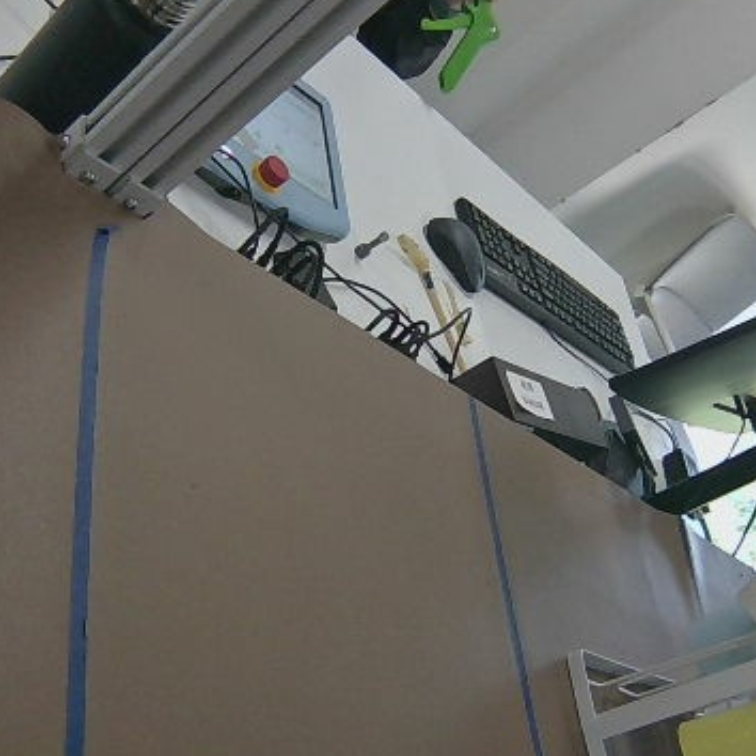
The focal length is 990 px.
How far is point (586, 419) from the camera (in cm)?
120.6
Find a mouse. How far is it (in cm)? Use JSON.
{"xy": [453, 238], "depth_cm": 124.6}
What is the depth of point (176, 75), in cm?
55.9
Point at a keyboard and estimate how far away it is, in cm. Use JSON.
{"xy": [520, 272], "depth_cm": 139.5}
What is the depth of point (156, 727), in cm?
48.5
